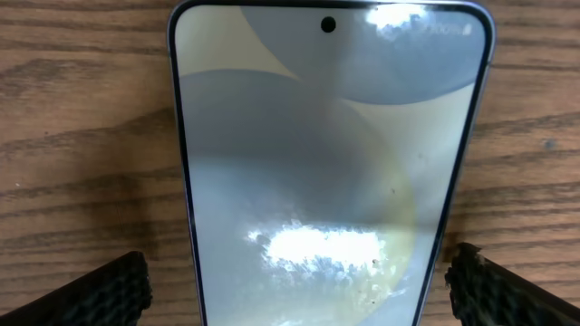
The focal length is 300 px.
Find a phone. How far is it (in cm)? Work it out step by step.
Position in the image: (331, 163)
Edge pixels: (182, 162), (460, 162)
Apparent size = 460 - 182 = 278 px
Real size ~ 7.7 cm
Distance from the camera = focal length * real size / apparent size = 300 * 7.7 / 278 = 8.3 cm
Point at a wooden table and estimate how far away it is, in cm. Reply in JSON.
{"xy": [82, 109], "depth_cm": 8.3}
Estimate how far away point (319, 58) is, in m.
0.07
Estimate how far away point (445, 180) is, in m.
0.08
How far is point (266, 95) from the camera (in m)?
0.07
